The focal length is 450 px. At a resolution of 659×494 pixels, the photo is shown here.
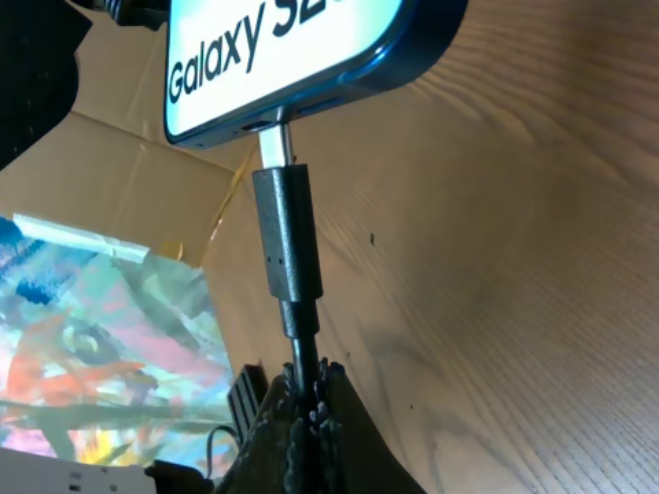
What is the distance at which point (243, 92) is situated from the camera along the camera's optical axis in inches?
2.86

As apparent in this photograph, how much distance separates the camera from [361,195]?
1.660 ft

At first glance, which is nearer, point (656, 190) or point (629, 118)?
point (656, 190)

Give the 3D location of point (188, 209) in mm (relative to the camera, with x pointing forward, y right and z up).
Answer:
(833, -269, 72)

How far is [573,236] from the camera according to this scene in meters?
0.305

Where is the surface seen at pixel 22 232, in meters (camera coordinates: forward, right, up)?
(0.746, -0.544, 0.026)

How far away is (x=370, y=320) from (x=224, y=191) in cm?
50.1

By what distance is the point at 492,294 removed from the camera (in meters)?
0.340

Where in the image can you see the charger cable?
(301, 360)

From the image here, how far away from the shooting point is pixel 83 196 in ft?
2.455

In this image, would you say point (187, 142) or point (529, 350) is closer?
point (187, 142)

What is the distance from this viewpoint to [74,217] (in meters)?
0.761

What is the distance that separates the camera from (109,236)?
0.803 metres

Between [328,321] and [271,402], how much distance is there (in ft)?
1.350

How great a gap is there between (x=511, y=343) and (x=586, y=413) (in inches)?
2.43

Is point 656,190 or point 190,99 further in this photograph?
point 656,190

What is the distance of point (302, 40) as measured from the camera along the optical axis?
0.061 m

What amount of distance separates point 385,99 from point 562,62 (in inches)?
8.25
